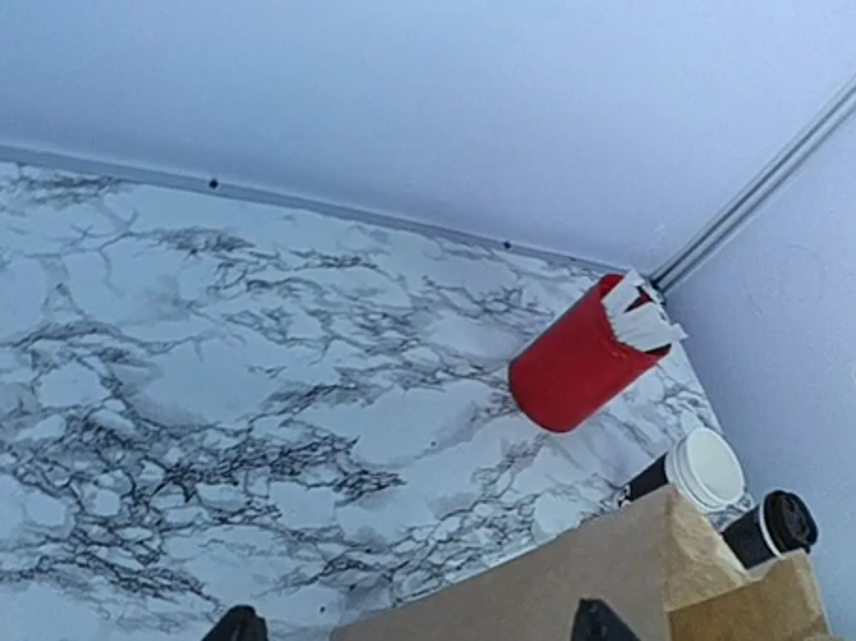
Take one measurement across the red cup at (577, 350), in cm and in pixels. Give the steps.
Actual span ≈ 9.7 cm
Edges: (555, 324), (616, 395)
Span in pixels = √((616 − 555)² + (395 − 324)²) = 94 px
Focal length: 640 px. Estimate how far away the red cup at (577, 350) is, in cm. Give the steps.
Distance from the camera = focal length × actual span ÷ span in pixels = 640 × 9.7 ÷ 94 = 66.0 cm
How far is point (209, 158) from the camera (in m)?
0.655
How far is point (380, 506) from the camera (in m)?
0.519
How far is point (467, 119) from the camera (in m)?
0.695
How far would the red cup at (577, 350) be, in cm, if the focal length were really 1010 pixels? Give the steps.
Distance from the camera = focal length × actual span ÷ span in pixels = 1010 × 9.7 ÷ 94 = 104.2 cm
